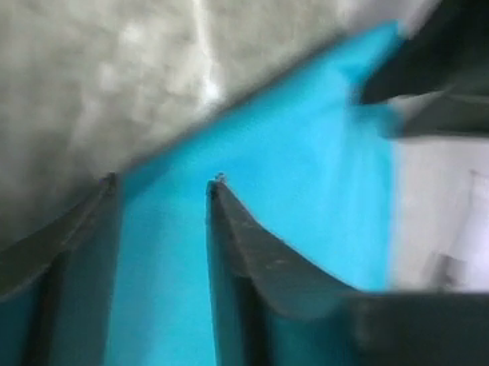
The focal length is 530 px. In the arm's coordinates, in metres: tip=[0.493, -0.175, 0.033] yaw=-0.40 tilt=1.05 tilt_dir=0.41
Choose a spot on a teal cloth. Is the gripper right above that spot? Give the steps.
Teal cloth: pixel (291, 152)
Spot straight below the gripper: (118, 178)
Offset right in the image ≈ 0.106 m
Offset up in the image ≈ -0.011 m (as if seen from straight overhead; perspective puts the point's pixel above the landing spot)
Image right, in the arm's axes = (cos(yaw), sin(yaw)) = (cos(-0.40), sin(-0.40)) = (0.921, -0.389)
Image up, in the arm's axes = (-sin(yaw), cos(yaw)) = (0.389, 0.921)
Move = offset right × image right + offset up × image up = 0.106 × (0.921, -0.389) + (-0.011) × (0.389, 0.921) = (0.093, -0.051) m
Goal = tip + move = (0.493, -0.175) + (0.093, -0.051) = (0.586, -0.226) m
Length of the move = √(0.093² + (-0.051)²) = 0.106 m
Lined up (within 0.02 m)? 0.106 ≥ 0.02, so no
